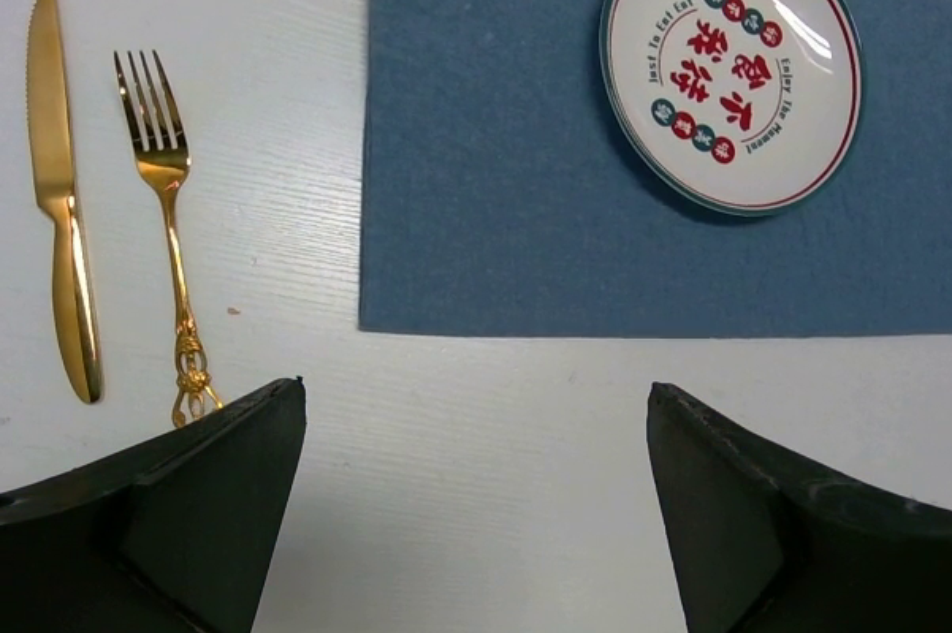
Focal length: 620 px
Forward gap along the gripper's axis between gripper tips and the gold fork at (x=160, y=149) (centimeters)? Around 19.8 cm forward.
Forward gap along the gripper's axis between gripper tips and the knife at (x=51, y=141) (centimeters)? Around 18.9 cm forward.
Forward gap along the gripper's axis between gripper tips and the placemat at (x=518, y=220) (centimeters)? Around 20.7 cm forward.
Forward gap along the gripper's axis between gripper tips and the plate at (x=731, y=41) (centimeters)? Around 33.5 cm forward.
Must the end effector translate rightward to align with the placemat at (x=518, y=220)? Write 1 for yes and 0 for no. 1
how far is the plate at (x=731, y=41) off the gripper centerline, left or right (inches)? Estimate: 6.4 in to the right.
